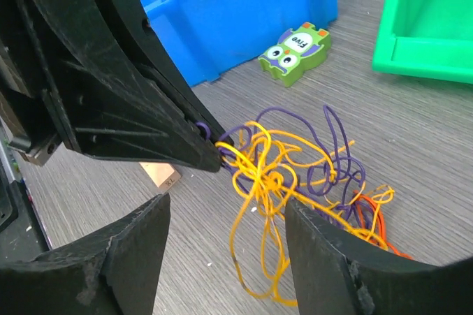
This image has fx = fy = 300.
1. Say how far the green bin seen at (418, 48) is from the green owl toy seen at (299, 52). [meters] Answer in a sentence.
Taking depth into account, the green bin seen at (418, 48) and the green owl toy seen at (299, 52) are 0.115 meters apart.
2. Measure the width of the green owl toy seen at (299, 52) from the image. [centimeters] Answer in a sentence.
From the image, the width of the green owl toy seen at (299, 52) is estimated at 7.1 centimeters.
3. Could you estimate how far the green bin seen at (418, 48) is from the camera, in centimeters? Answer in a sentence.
The depth of the green bin seen at (418, 48) is 23.8 centimeters.
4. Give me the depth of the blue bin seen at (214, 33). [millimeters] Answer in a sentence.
The estimated depth of the blue bin seen at (214, 33) from the camera is 323 millimeters.
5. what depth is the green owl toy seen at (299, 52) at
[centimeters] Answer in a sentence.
Measured from the camera, the green owl toy seen at (299, 52) is 31.8 centimeters away.
